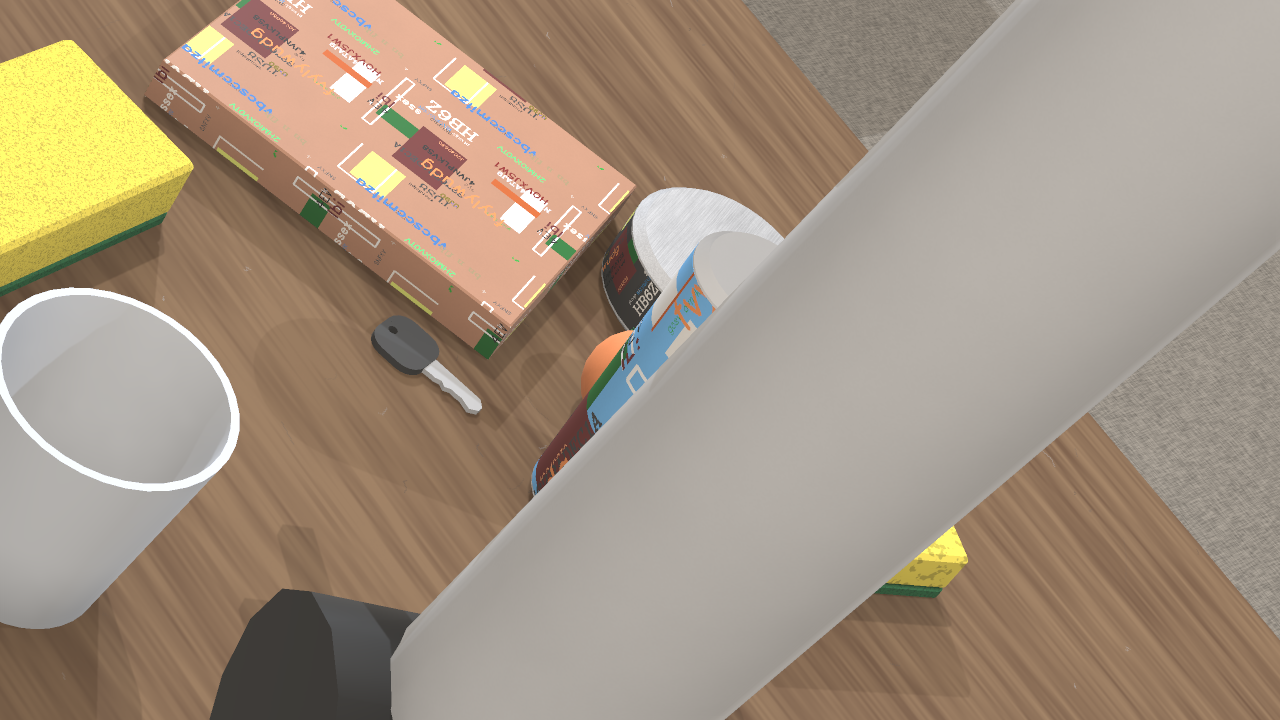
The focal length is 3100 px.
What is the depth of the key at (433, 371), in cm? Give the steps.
Real size ≈ 5.0 cm
Endpoints: (381, 323), (478, 411)
Size in pixels = √((478 - 381)² + (411 - 323)²) = 131 px
Distance from the camera = focal length × real size / size in pixels = 3100 × 5.0 / 131 = 118.3 cm
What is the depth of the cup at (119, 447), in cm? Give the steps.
Real size ≈ 9.0 cm
Endpoints: (119, 294), (119, 574)
Size in pixels = 574 - 294 = 280 px
Distance from the camera = focal length × real size / size in pixels = 3100 × 9.0 / 280 = 99.6 cm
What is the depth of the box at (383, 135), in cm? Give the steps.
Real size ≈ 17.1 cm
Endpoints: (224, 12), (563, 273)
Size in pixels = √((563 - 224)² + (273 - 12)²) = 428 px
Distance from the camera = focal length × real size / size in pixels = 3100 × 17.1 / 428 = 123.9 cm
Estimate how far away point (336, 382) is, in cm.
115.6
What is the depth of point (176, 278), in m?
1.15
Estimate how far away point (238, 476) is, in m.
1.10
